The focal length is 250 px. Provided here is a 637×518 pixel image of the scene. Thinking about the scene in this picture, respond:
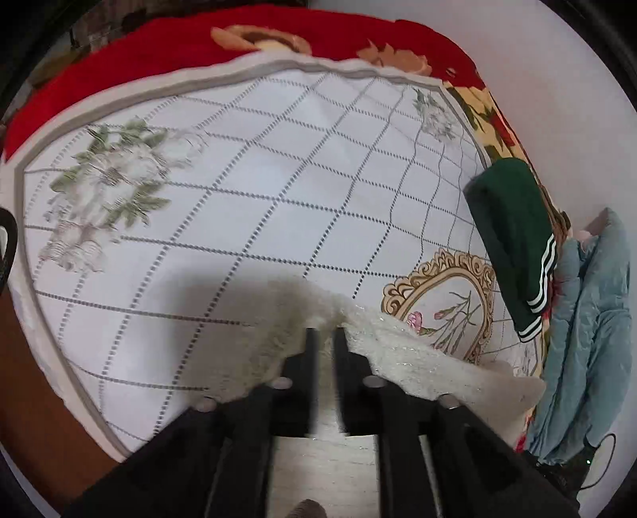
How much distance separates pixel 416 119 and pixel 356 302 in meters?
0.303

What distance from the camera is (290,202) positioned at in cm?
19.9

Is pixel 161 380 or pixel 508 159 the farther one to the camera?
pixel 508 159

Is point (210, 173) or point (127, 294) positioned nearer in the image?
point (127, 294)

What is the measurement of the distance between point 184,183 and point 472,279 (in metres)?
0.351

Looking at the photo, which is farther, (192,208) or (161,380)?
(192,208)

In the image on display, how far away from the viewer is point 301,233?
0.199 metres

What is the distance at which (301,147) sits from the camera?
0.696 feet

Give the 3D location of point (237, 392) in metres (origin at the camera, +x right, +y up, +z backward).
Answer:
(-0.061, -0.090, -0.158)

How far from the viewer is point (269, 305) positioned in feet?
0.589

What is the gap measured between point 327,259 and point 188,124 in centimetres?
17.7

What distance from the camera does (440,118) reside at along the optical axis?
34.9cm

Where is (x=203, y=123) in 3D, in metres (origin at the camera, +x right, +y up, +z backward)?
(-0.105, 0.132, -0.174)

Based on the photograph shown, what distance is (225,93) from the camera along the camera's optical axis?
0.185 meters

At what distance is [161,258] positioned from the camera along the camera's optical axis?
0.491 feet

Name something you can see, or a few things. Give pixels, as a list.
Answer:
- blue-grey cloth [585, 338]

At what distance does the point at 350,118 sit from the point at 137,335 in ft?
0.977

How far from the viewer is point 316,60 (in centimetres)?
23.5
